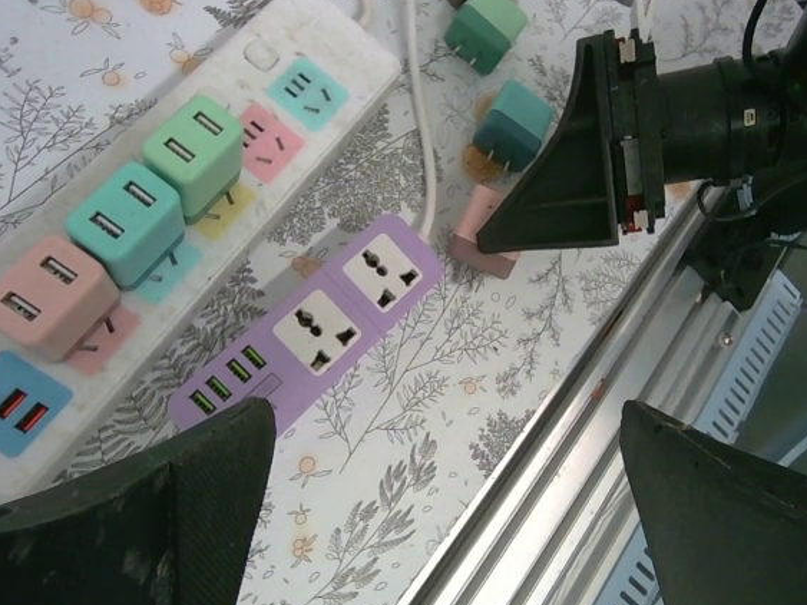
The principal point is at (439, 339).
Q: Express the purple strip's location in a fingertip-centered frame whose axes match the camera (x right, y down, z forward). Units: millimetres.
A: -61, -26, 140
